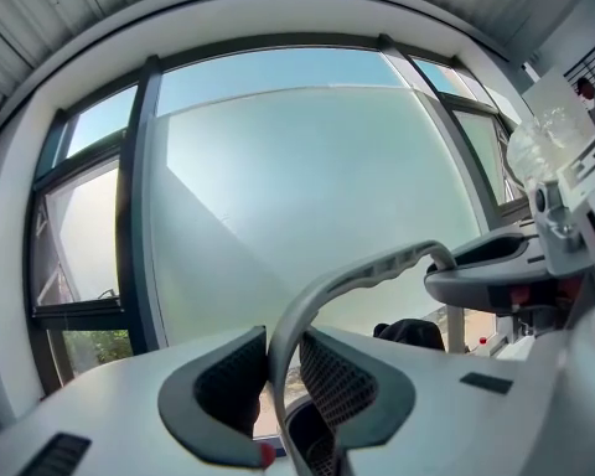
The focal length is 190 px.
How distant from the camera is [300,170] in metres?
0.74

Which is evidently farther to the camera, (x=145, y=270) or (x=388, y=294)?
(x=388, y=294)

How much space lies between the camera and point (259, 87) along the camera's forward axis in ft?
2.65

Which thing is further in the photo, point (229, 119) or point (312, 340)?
point (229, 119)

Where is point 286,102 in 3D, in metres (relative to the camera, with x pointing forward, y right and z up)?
(0.798, -0.040, 0.667)

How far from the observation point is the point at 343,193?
74.6 centimetres

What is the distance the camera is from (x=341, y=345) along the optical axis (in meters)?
0.07

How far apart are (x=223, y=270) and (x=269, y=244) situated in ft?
0.64

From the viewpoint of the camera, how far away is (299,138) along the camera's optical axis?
767 millimetres

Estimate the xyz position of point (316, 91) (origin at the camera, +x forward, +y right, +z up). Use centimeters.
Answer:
(83.2, 11.5, 76.8)

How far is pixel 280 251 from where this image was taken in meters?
0.68

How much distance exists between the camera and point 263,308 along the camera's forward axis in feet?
2.09

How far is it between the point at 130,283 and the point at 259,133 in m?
0.79

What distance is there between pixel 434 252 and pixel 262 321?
61.7 cm

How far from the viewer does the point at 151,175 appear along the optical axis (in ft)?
2.18

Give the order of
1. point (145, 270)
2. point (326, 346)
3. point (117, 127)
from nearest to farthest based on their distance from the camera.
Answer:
point (326, 346) < point (145, 270) < point (117, 127)

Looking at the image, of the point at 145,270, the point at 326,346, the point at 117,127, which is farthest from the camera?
the point at 117,127

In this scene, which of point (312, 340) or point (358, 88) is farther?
point (358, 88)

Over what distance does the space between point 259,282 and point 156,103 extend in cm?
111.3

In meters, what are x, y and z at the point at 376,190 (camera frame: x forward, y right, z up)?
(0.770, 0.340, 0.204)

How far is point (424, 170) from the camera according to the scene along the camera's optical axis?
0.83 metres

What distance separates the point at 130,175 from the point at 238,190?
17.70 inches

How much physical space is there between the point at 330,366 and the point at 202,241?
2.261 ft
